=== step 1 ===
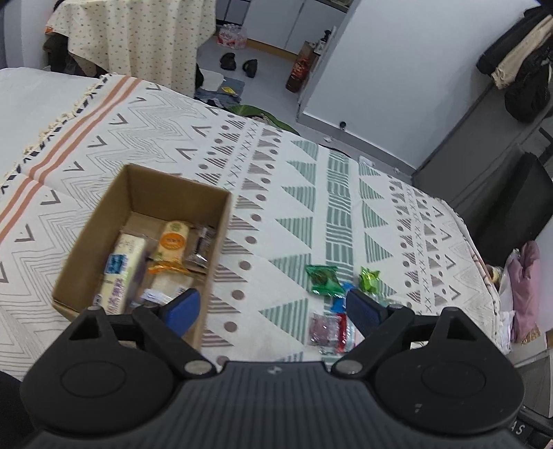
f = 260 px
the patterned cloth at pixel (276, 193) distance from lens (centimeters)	48.3
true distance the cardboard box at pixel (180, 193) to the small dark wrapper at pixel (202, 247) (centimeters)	7.9
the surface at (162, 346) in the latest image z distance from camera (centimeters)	6.7
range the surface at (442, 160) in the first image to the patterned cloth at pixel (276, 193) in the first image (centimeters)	146.7
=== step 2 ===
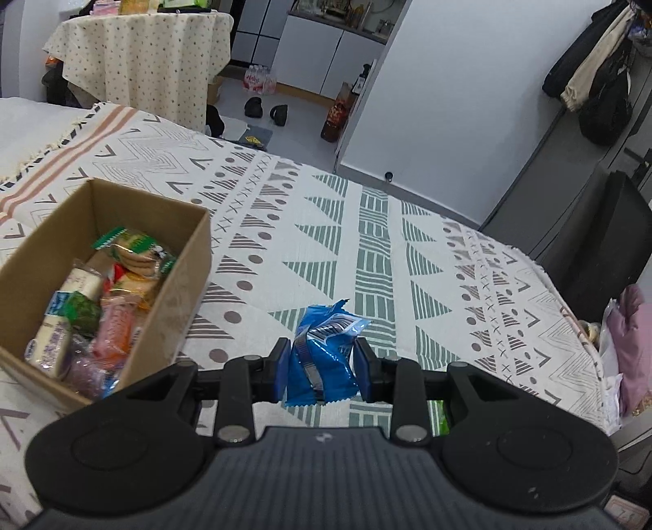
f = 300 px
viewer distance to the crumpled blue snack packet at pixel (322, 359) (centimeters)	13.3
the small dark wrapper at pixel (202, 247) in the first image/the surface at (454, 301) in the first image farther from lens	surface at (454, 301) in the first image
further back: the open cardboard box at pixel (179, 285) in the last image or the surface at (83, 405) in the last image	open cardboard box at pixel (179, 285) in the last image
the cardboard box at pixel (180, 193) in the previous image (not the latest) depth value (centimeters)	32.2
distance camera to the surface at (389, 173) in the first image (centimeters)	158.3
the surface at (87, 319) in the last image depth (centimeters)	19.1
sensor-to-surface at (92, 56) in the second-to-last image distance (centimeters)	49.7
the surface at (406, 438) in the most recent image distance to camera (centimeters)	5.8
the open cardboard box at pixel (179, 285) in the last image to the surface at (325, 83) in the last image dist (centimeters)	260.6
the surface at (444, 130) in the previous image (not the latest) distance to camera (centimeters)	132.3
